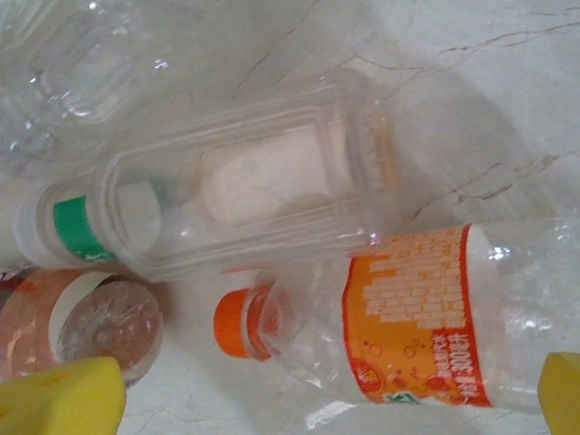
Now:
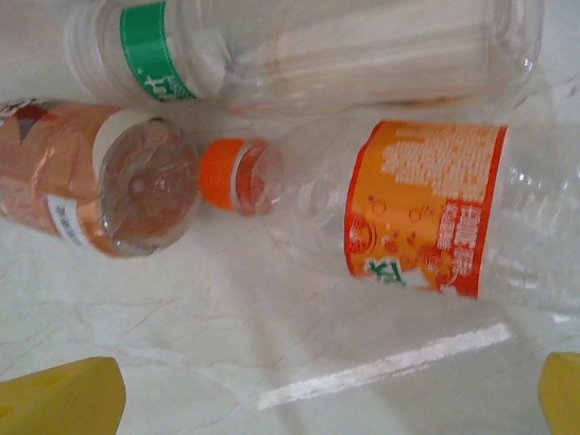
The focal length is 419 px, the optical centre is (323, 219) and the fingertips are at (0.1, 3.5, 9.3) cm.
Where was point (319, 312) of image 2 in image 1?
[285, 408]
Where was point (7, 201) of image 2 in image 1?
out of view
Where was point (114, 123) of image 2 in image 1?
[65, 300]
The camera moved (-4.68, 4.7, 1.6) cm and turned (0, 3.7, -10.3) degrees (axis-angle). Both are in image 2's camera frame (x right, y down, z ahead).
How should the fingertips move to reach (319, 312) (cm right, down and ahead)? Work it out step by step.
Match in image 1: (285, 408)
Lens distortion: small
With the camera's turn undone = (285, 408) rotated by (0, -3.7, 10.3) degrees = (224, 398)
Disparity in x = 224 - 319 = -95 px
Pixels from centre = 224 - 323 = -99 px
Depth = (focal length * move right - pixels from centre * move ahead) / disparity = (419 * (-4.68) - (-99) * 1.6) / (-95) = (-1960.92 - (-158.4)) / (-95) = -1802.52 / (-95) = 19.0 cm
Right of the camera = (x - centre x) * depth / focal length = (319 - 323) * 19.0 / 419 = -0.2 cm
Down from the camera = (y - centre y) * depth / focal length = (312 - 219) * 19.0 / 419 = 4.2 cm
From the fingertips = (right, down, depth) - fingertips = (-0.2, 4.2, 19.0) - (0.1, 3.5, 9.3) = (-0.3, 0.7, 9.7) cm
Between the fingers? no
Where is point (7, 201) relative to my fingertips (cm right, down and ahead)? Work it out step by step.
Match in image 1: out of view, so can't triangulate
Depth ≈ 15.8 cm
Right of the camera ≈ -12.1 cm
Down from the camera ≈ -0.7 cm
From the fingertips = (right, down, depth) - fingertips = (-12.1, -0.7, 15.8) - (0.1, 3.5, 9.3) = (-12.2, -4.2, 6.5) cm
Between the fingers? no
